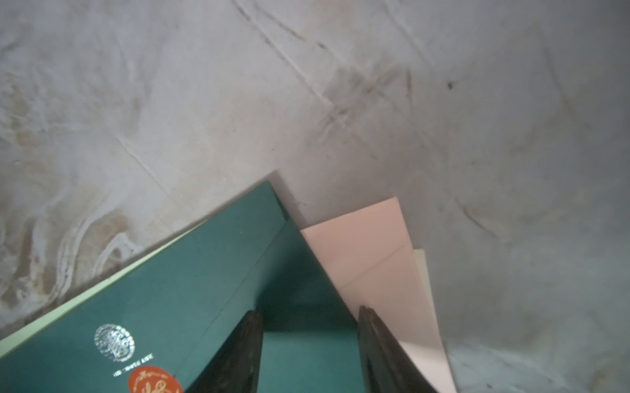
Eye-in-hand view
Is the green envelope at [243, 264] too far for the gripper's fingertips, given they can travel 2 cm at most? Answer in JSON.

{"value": true}

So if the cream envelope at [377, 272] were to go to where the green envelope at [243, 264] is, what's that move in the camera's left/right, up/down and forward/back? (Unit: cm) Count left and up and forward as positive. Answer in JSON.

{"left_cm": 5.5, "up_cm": 0.2, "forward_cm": 0.3}

